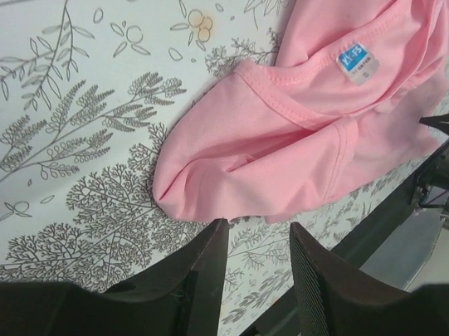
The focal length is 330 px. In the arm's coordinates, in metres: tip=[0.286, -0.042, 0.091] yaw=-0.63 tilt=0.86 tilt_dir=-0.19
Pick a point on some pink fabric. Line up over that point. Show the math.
Pink fabric: at (285, 138)
Spot straight below the gripper: (164, 171)
Offset right in the image: about 0.087 m
Offset up in the image: about 0.001 m
Image right, in the arm's axes = (cos(yaw), sin(yaw)) = (cos(-0.63), sin(-0.63)) = (0.808, -0.589)
Image up, in the arm's axes = (-sin(yaw), cos(yaw)) = (0.589, 0.808)
Move = offset right * image right + offset up * image up = 0.087 * (0.808, -0.589) + 0.001 * (0.589, 0.808) = (0.071, -0.050) m
New position = tip + move = (0.286, -0.042) + (0.071, -0.050) = (0.357, -0.092) m
Distance to move = sqrt(0.071^2 + (-0.050)^2) = 0.087 m
Lined up already (within 0.02 m)? 0.087 >= 0.02, so no
